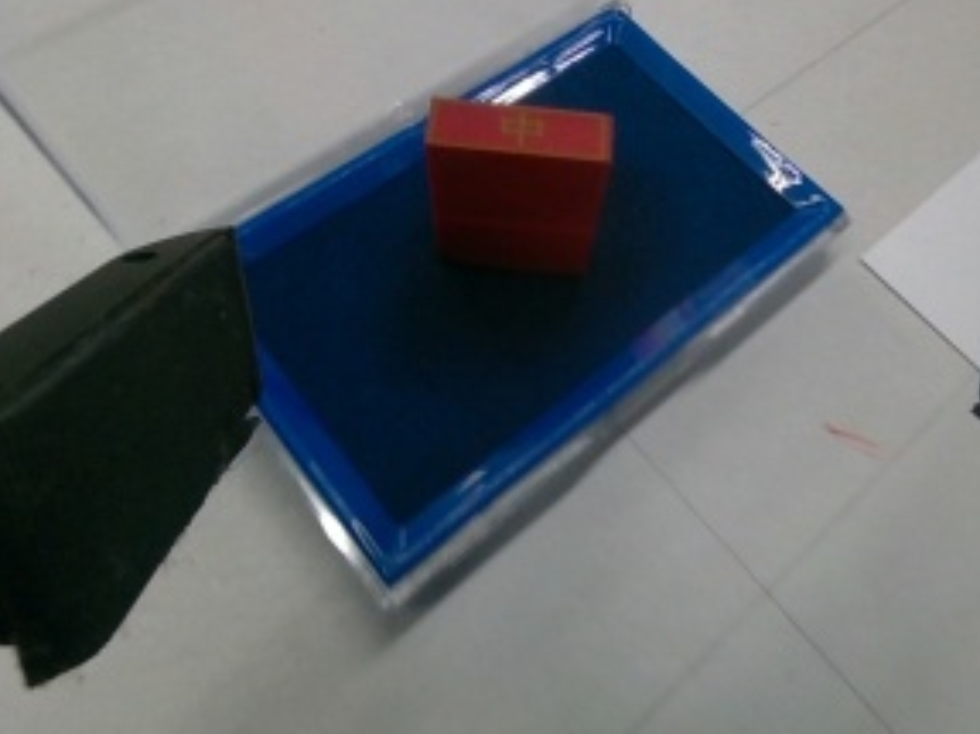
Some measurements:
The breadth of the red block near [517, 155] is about 3.4 cm.
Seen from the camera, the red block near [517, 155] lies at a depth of 13.7 cm.
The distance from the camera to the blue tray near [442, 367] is 15.5 cm.
